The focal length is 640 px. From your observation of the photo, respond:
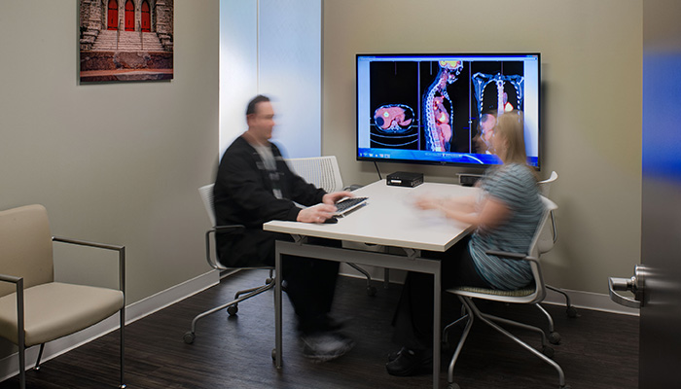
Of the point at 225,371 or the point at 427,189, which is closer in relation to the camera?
the point at 225,371

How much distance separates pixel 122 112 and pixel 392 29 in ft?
6.67

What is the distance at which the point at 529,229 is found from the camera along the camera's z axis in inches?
121

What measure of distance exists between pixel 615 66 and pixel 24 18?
11.3ft

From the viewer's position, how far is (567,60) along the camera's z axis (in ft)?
13.9

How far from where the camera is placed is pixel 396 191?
4270 millimetres

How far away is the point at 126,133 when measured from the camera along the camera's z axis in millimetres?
3930

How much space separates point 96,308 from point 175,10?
2150mm

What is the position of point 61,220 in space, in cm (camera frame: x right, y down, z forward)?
(-152, 14, 353)

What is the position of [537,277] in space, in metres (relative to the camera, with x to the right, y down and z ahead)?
(0.93, 0.39, 3.03)

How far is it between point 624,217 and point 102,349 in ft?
10.9

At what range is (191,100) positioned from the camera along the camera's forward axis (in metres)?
4.46

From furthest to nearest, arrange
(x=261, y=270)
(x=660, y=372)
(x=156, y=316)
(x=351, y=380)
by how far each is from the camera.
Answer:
(x=261, y=270)
(x=156, y=316)
(x=351, y=380)
(x=660, y=372)

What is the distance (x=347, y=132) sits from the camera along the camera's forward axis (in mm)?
4984

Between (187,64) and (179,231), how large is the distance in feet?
3.76

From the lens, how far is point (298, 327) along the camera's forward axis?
3.78 meters

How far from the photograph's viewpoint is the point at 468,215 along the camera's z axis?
3174mm

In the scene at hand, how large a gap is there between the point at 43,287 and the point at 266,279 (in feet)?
6.19

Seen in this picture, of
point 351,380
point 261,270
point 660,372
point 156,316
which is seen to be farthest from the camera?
point 261,270

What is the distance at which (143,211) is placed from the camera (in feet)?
13.5

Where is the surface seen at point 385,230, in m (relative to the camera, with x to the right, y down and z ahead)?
(0.22, 0.17, 3.08)

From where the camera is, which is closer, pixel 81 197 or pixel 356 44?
pixel 81 197
